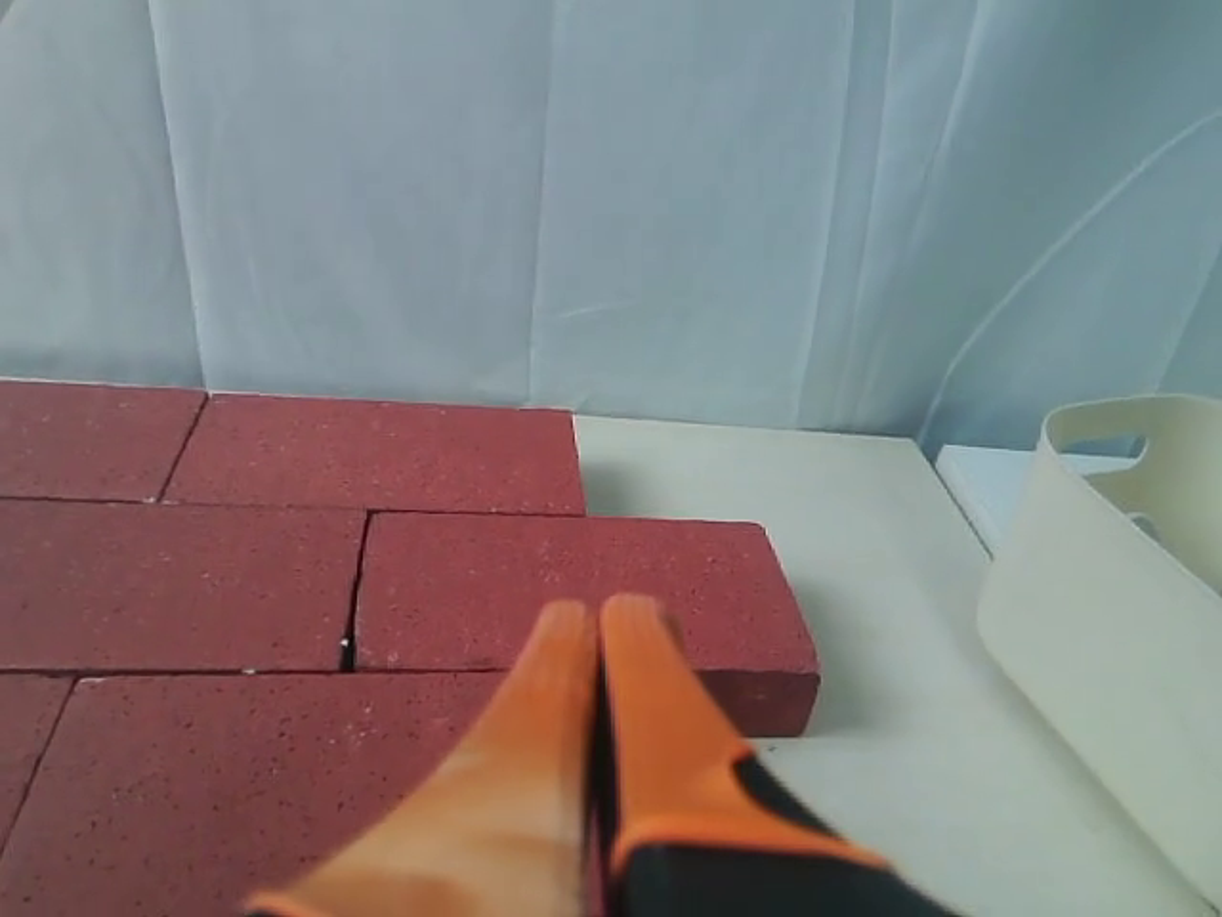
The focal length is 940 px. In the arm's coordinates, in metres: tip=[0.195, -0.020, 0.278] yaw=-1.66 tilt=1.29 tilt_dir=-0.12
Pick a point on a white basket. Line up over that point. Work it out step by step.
White basket: pixel (1119, 612)
Where the gripper would land: below the picture
Offset right in the picture: about 0.275 m
Offset up in the picture: about 0.232 m
Picture right, in the arm's axes = (cos(yaw), sin(yaw)) = (cos(-1.66), sin(-1.66)) = (-0.089, -0.996)
Picture up, in the arm's axes = (-sin(yaw), cos(yaw)) = (0.996, -0.089)
Move = offset right * picture right + offset up * picture up = 0.275 * (-0.089, -0.996) + 0.232 * (0.996, -0.089) = (0.207, -0.295) m
Goal = tip + move = (0.195, -0.020) + (0.207, -0.295) = (0.402, -0.315) m
Length of the move = sqrt(0.207^2 + (-0.295)^2) = 0.360 m
Lined up before moving (within 0.02 m)? 0.360 >= 0.02, so no
